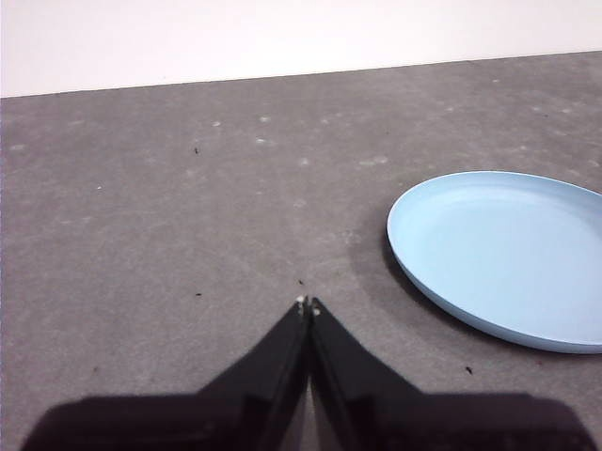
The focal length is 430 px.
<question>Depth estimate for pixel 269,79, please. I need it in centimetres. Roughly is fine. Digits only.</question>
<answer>74</answer>
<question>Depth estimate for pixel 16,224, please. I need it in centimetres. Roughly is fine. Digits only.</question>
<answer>38</answer>
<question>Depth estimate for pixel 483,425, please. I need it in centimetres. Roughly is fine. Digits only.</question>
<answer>5</answer>
